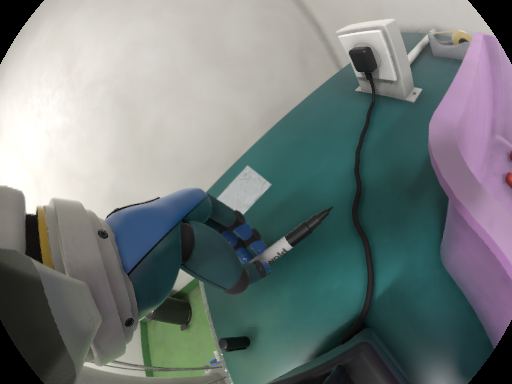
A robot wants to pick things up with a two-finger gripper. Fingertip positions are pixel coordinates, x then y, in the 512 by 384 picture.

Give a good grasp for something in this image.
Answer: [[238, 328], [244, 358]]

